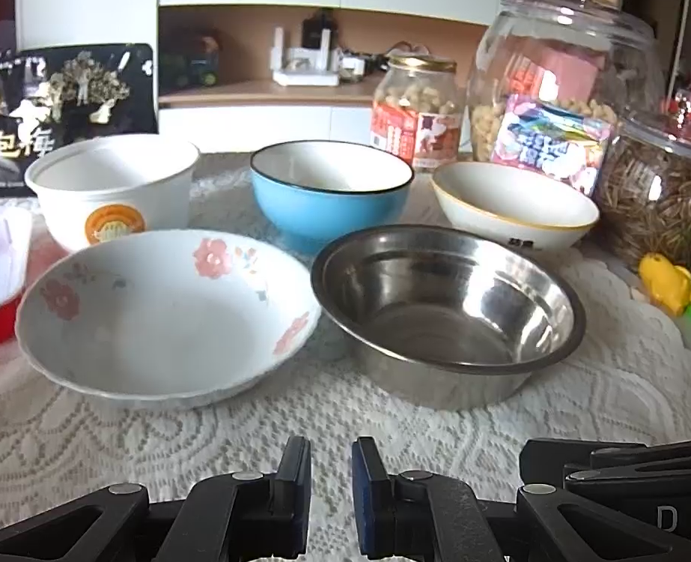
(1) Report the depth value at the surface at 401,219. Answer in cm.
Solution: 57.2 centimetres
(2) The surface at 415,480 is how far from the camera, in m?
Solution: 0.103 metres
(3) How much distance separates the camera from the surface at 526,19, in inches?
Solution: 25.1 inches
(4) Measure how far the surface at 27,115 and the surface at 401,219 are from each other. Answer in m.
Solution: 0.417 metres
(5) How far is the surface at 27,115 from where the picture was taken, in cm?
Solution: 51.1 centimetres
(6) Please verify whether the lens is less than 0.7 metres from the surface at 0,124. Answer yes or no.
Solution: Yes
